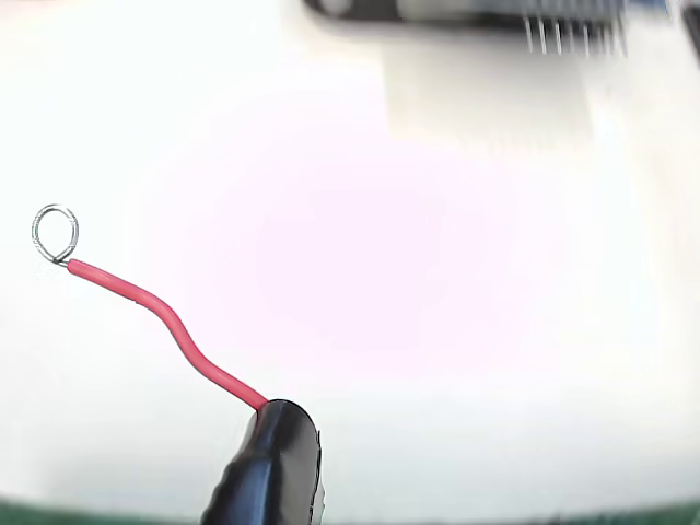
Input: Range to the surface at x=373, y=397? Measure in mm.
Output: about 245 millimeters
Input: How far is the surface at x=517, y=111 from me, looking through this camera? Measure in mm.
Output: about 308 millimeters
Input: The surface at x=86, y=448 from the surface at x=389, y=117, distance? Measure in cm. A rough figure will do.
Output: about 18 centimeters
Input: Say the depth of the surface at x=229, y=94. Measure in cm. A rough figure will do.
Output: about 31 centimeters
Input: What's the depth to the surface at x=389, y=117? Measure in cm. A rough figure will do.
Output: about 30 centimeters
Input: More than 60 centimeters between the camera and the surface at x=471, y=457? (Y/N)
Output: N
